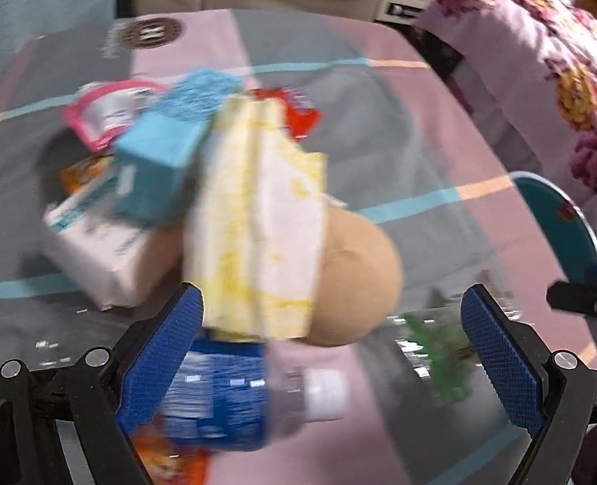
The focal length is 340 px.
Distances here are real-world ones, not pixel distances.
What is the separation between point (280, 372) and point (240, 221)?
0.07 metres

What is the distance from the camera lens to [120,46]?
32.5 centimetres

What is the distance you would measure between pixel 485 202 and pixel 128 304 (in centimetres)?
31.2

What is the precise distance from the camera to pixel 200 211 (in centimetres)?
14.6

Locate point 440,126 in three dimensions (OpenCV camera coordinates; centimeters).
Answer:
(15.9, -12.8, 34.3)

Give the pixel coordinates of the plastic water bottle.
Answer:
(250,397)

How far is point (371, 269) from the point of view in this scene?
0.683 ft

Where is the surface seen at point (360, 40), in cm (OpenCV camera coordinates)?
(8.2, -27.8, 40.8)

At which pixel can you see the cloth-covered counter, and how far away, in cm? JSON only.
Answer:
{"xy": [451, 147], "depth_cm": 32.7}

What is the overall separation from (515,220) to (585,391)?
0.969 ft

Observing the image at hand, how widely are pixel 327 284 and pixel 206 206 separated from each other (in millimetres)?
88

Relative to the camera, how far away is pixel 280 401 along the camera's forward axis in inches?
5.82

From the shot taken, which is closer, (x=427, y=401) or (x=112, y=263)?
(x=112, y=263)

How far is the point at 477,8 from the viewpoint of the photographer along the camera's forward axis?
55.5cm

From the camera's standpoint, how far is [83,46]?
316 millimetres

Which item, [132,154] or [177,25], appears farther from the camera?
[177,25]

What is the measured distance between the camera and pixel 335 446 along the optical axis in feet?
0.60

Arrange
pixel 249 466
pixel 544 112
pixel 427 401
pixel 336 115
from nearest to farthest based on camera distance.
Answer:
pixel 249 466
pixel 427 401
pixel 336 115
pixel 544 112

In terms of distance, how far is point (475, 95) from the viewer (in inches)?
25.32
